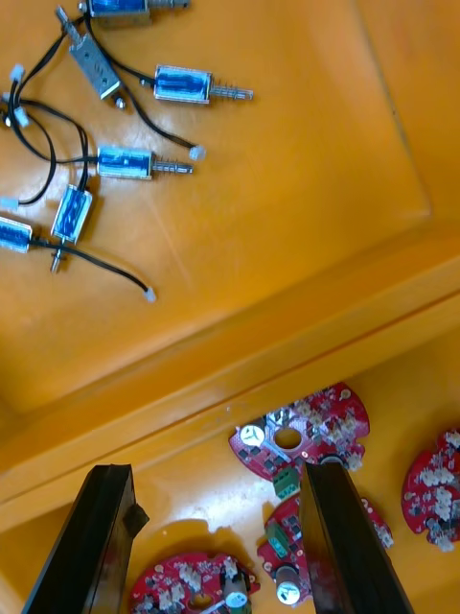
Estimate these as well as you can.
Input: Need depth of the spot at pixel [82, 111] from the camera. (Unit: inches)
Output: 8.4 in
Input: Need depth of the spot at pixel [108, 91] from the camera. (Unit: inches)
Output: 7.7 in
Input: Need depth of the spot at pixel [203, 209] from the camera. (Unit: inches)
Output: 8.9 in
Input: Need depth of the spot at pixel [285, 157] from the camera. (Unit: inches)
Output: 8.7 in
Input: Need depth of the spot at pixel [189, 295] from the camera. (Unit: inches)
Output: 9.3 in
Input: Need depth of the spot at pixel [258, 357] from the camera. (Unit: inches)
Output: 7.0 in
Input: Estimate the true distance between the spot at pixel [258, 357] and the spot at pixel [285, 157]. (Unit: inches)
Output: 4.7 in
